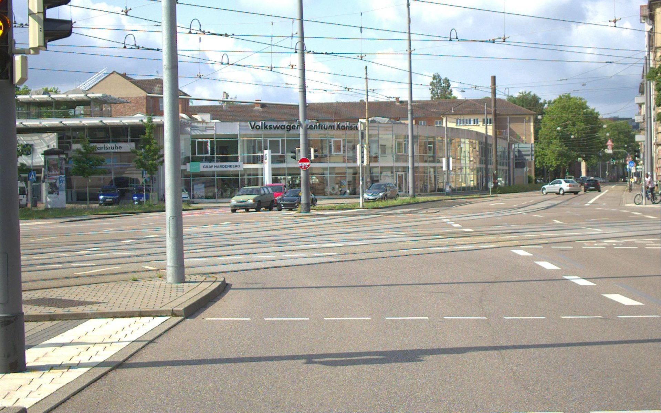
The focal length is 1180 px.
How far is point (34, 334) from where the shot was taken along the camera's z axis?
12.1 m

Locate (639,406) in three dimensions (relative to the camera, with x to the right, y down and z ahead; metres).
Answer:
(2.21, 1.44, 8.35)

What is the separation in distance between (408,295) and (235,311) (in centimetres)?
326

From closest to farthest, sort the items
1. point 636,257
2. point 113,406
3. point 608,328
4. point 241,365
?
point 113,406 → point 241,365 → point 608,328 → point 636,257

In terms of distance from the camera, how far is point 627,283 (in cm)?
1865

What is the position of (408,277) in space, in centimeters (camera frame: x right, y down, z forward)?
(132, 124, 1950)

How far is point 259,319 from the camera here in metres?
13.6

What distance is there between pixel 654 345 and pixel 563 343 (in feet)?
2.87

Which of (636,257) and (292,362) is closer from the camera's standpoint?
(292,362)

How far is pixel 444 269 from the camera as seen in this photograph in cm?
2092

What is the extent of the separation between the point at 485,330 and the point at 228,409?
514cm

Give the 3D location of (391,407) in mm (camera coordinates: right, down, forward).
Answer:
(440, 1426, 8248)

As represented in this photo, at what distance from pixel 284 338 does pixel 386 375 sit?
258cm

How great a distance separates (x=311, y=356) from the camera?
10645 millimetres

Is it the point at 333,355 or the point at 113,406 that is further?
the point at 333,355

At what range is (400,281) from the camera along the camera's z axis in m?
18.9

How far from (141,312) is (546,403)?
6121 millimetres

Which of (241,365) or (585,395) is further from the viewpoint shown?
(241,365)

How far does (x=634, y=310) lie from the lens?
49.1 feet

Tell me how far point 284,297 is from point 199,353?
556cm

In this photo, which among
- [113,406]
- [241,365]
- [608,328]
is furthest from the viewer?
[608,328]

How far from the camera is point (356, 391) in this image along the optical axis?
8844 mm

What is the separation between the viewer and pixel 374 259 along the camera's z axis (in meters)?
23.2
